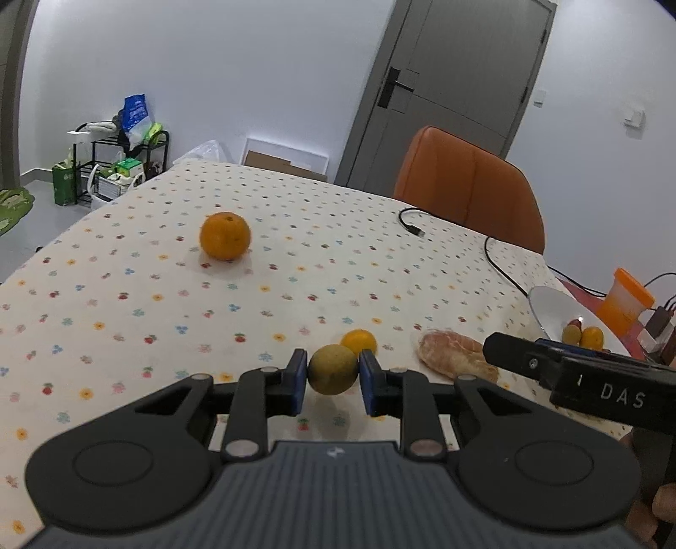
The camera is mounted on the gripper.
Question: Tell me the distance from the camera to pixel [474, 205].
Answer: 684 millimeters

Question: Which is further into the scene, pixel [207, 263] or pixel [312, 257]?
Answer: pixel [312, 257]

Question: which one closer to camera, pixel [328, 224] or pixel [373, 37]?
Answer: pixel [328, 224]

Question: the depth at pixel [409, 57]?
Answer: 1271 millimeters

Question: Depth estimate for pixel [318, 57], please.
Answer: 1290 millimeters

